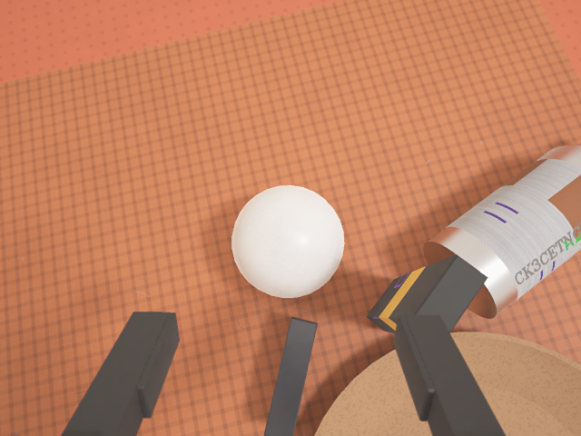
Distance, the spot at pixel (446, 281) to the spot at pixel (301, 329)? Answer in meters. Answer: 0.10 m.
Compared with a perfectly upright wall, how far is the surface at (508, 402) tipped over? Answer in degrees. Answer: 90°.
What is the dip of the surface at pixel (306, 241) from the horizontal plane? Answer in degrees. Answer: 23°.
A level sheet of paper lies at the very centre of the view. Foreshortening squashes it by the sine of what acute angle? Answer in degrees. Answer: 75°.
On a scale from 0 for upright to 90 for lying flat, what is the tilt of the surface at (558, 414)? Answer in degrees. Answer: 67°.
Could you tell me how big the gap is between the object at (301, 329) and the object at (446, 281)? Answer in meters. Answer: 0.03 m.
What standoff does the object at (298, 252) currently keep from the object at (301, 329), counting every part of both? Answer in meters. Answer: 0.01 m.
